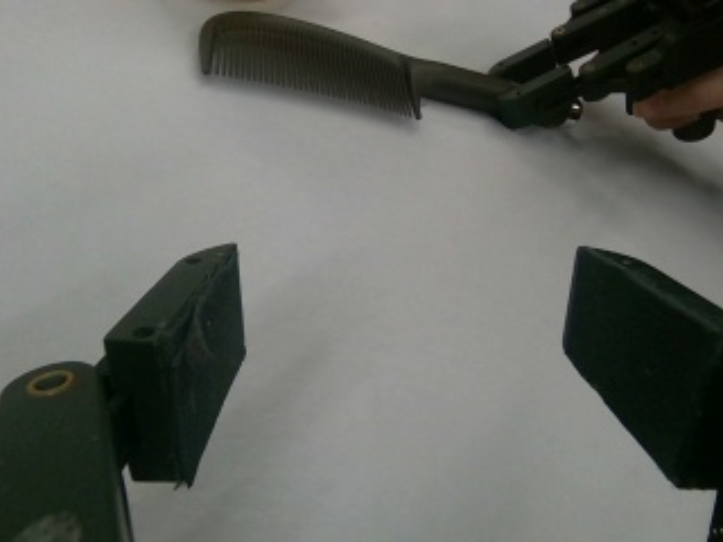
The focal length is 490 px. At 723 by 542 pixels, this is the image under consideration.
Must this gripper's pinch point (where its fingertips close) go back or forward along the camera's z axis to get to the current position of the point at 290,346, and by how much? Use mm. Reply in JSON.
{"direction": "forward", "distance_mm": 51}

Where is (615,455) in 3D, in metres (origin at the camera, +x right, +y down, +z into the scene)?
(0.099, 0.072, 0.191)

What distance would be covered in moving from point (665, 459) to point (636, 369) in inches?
0.59

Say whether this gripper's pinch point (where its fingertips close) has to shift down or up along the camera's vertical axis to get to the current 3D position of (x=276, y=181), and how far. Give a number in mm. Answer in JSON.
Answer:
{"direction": "up", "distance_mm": 38}

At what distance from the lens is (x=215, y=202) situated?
0.182 metres

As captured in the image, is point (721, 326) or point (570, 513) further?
point (570, 513)

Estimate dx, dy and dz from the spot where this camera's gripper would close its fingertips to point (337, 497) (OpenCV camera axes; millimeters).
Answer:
(-15, 64, 31)

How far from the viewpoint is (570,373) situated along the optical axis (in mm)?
204

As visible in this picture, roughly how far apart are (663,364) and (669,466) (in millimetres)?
16

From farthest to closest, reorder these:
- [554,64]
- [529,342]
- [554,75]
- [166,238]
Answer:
[554,64] > [554,75] > [529,342] > [166,238]

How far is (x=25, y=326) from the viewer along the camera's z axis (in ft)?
0.442

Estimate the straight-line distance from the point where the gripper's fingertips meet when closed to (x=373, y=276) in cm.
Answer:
8.0

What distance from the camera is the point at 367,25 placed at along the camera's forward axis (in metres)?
0.293

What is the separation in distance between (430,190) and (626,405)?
0.157 metres

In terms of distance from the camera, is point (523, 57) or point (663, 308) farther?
point (523, 57)

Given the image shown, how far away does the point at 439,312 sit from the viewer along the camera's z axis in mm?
195

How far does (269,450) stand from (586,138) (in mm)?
281

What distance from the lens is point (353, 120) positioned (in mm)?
239

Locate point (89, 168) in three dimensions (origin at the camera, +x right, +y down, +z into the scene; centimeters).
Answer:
(-9.5, -3.6, 17.0)

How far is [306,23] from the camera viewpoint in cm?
24.7

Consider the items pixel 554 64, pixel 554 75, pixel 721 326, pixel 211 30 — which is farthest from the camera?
pixel 554 64

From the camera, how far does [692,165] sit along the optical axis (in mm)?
352

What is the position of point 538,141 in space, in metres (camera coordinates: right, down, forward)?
(0.106, -0.078, 0.294)

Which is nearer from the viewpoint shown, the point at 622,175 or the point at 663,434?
the point at 663,434

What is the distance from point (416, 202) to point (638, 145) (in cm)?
20.8

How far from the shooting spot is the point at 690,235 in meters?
0.302

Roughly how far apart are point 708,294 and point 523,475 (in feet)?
0.606
